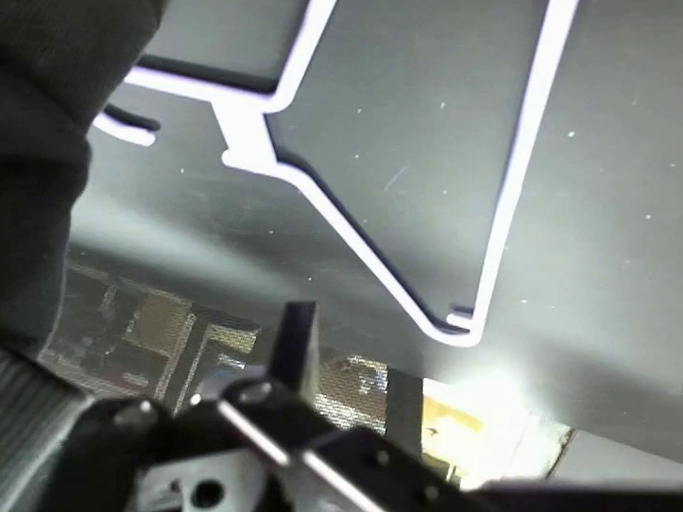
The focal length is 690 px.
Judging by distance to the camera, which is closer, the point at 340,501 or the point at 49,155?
the point at 340,501

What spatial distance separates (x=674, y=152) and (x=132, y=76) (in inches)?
8.41

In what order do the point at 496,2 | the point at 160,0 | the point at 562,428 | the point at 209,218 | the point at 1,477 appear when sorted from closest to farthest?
the point at 1,477 → the point at 496,2 → the point at 160,0 → the point at 209,218 → the point at 562,428

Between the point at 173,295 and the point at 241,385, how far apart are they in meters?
0.474

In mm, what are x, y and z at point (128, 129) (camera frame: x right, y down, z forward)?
(-102, -61, 339)

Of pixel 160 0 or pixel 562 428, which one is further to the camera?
pixel 562 428

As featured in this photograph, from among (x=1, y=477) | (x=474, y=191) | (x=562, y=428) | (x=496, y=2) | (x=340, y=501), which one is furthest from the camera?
(x=562, y=428)

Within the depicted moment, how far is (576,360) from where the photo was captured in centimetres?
43.3

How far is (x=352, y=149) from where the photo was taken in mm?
293

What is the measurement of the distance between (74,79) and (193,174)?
0.482 ft

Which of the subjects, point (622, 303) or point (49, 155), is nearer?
point (49, 155)

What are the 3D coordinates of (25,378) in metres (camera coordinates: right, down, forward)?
(-0.057, 0.022, 0.129)

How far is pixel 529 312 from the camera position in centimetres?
38.9

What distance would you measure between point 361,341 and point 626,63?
36.3 cm

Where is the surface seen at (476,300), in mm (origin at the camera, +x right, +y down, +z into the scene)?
(79, 26, 398)

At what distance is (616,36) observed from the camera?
19.5cm

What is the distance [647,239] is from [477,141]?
87 millimetres

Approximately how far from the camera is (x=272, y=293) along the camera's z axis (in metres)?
0.496

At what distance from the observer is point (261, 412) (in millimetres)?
111

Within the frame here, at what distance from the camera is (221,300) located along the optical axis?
552 mm

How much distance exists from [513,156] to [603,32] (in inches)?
2.82

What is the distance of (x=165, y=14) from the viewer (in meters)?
0.253

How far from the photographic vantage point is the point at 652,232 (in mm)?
278
